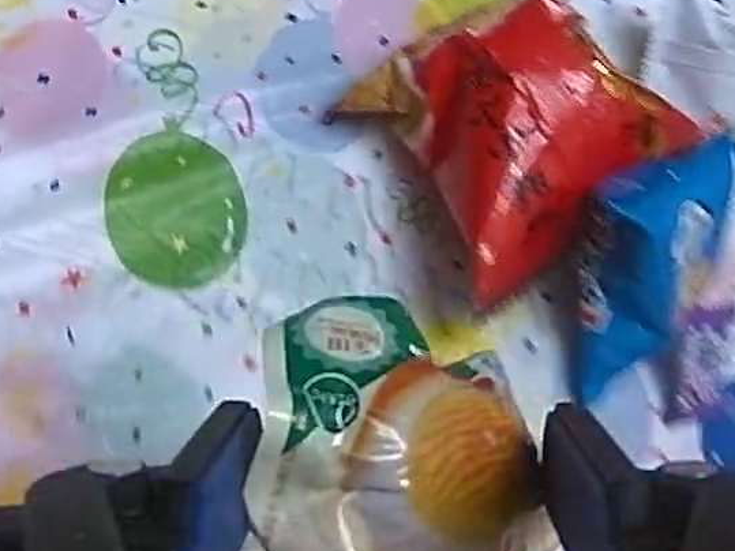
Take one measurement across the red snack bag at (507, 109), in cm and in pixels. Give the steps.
Physical size ≈ 7.1 cm
Endpoints: (446, 28), (584, 212)
Size in pixels = √((584 − 446)² + (212 − 28)²) = 230 px
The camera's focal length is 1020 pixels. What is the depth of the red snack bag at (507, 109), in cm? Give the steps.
Distance = focal length × physical size / size in pixels = 1020 × 7.1 / 230 = 31.5 cm
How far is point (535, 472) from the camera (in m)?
0.142
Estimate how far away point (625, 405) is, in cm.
33.1
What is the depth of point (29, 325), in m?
0.272
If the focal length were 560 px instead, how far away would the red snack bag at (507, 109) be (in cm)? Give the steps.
Distance = focal length × physical size / size in pixels = 560 × 7.1 / 230 = 17.3 cm
